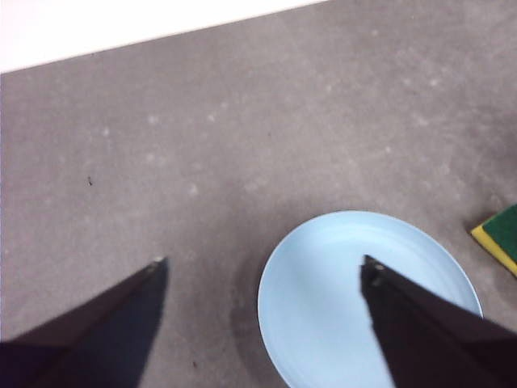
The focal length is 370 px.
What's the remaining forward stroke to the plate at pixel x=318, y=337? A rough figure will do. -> The along-axis distance from the fingertips to the plate works out to 160 millimetres.
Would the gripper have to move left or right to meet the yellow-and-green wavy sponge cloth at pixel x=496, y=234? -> To line up with the yellow-and-green wavy sponge cloth, the gripper must shift right.
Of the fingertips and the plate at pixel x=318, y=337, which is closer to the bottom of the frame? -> The plate at pixel x=318, y=337 is nearer the bottom of the frame than the fingertips.
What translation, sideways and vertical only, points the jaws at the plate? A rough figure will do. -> To face the plate head-on, the hand should translate 50 millimetres right and 173 millimetres down.
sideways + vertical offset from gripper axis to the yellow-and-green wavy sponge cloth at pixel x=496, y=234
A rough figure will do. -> The in-plane displacement from the gripper axis to the yellow-and-green wavy sponge cloth at pixel x=496, y=234 amounts to 233 millimetres right and 96 millimetres down.
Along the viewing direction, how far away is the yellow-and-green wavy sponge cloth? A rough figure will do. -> The camera is separated from the yellow-and-green wavy sponge cloth by 371 millimetres.
